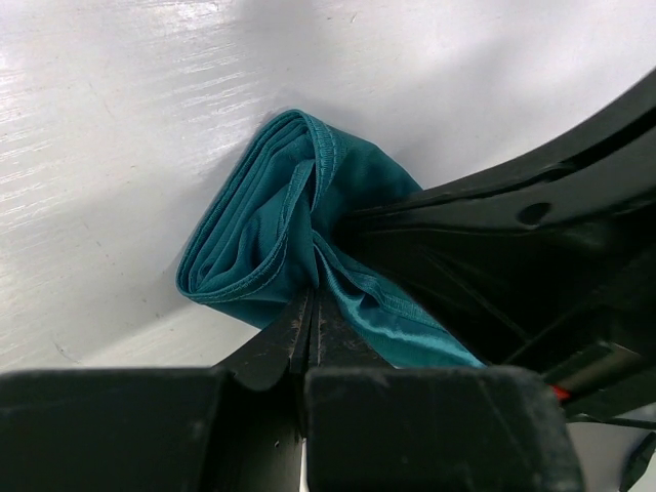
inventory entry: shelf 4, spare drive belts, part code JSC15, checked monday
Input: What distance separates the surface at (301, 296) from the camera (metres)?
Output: 0.131 m
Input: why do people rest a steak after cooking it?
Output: resting lets the juices settle so less runs out when you cut it.
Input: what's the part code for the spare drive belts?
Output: it's JSC15
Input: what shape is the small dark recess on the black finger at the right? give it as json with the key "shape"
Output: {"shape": "oval"}
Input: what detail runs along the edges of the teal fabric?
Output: there's a line of stitching along its hemmed edges.
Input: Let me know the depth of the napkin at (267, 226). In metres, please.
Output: 0.138 m
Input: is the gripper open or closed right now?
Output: it looks closed on the fabric, pinching it between its fingers.
